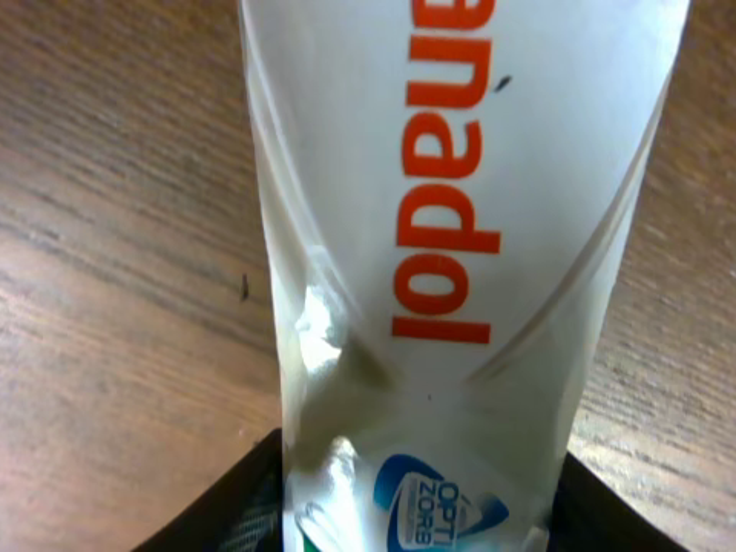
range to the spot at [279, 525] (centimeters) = 8
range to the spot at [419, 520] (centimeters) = 7
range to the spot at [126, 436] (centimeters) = 13
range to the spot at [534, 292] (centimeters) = 6
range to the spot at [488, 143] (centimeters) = 6
